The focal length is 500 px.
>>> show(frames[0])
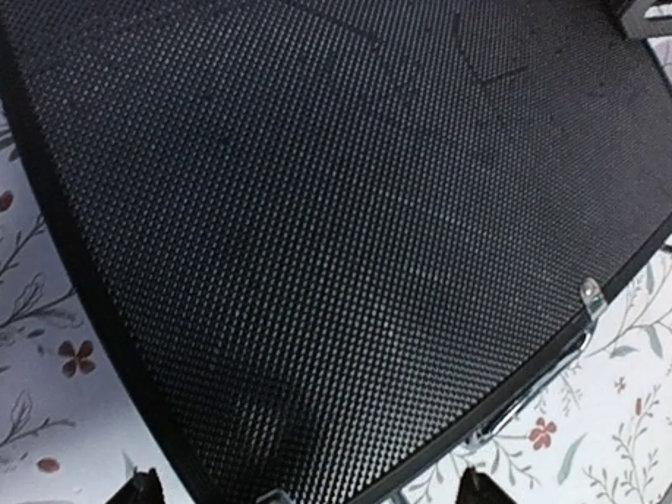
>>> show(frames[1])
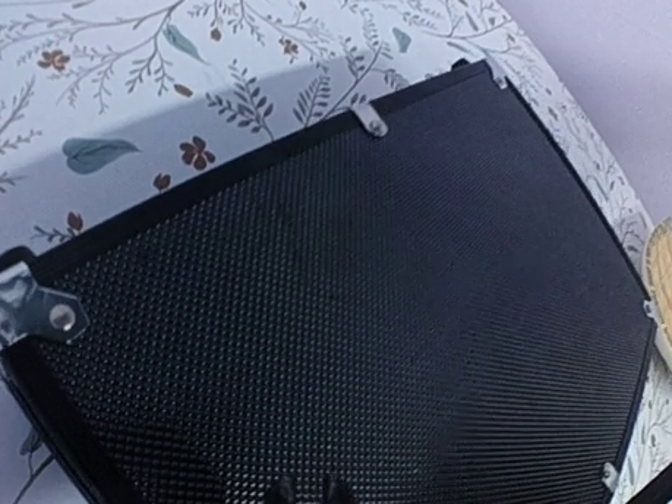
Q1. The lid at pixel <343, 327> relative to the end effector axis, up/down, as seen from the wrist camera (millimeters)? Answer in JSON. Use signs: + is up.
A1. {"up_mm": 5}

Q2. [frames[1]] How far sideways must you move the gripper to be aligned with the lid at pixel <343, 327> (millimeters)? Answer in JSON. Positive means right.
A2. {"right_mm": 9}

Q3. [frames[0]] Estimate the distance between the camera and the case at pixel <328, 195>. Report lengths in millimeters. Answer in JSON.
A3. {"value_mm": 139}

